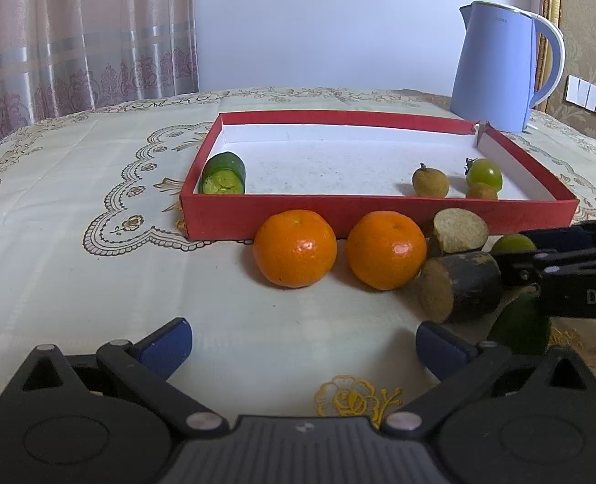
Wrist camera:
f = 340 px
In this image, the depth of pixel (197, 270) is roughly 194 millimetres.
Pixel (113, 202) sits 258 millimetres from the camera.
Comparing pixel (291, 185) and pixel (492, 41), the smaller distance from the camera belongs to pixel (291, 185).
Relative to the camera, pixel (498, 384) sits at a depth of 75 millimetres.
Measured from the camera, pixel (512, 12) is 385 millimetres away.
